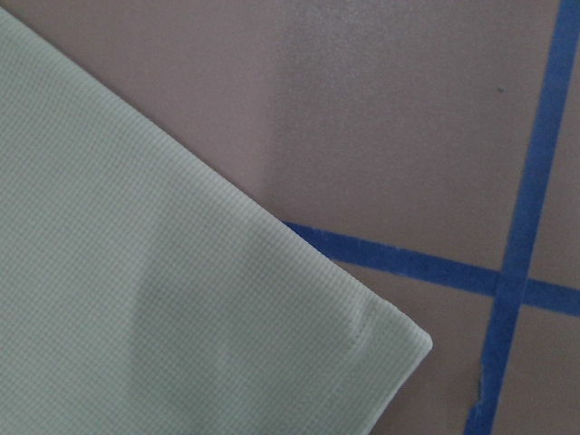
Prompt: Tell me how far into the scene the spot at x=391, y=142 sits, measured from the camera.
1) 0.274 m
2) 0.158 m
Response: 2)

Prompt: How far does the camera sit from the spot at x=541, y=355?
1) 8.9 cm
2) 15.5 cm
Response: 2)

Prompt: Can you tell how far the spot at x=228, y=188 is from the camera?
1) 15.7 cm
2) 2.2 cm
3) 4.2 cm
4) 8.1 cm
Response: 1)

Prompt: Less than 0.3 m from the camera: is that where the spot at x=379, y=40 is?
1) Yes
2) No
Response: 1)

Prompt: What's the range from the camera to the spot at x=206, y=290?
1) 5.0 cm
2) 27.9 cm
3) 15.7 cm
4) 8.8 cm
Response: 3)

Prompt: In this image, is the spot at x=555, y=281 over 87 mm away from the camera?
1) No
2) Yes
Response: 2)

